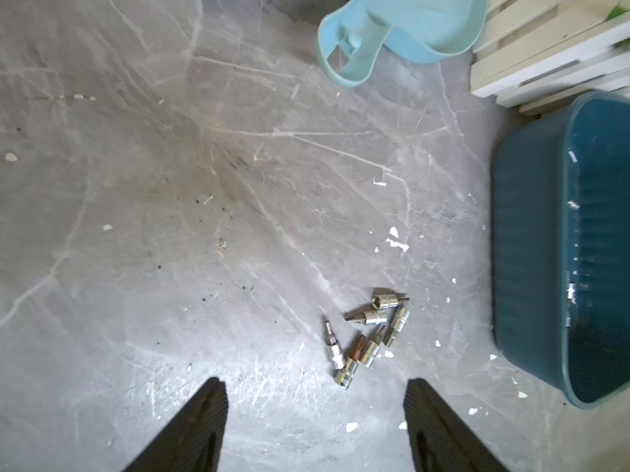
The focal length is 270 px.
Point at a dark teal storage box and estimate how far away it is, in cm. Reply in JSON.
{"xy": [576, 166], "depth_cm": 31.2}
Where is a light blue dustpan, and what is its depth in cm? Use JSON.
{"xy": [428, 31], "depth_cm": 22.9}
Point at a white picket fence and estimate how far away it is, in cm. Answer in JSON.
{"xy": [551, 52], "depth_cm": 19.5}
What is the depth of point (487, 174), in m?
0.267
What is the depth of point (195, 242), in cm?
16.9
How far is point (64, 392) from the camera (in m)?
0.146
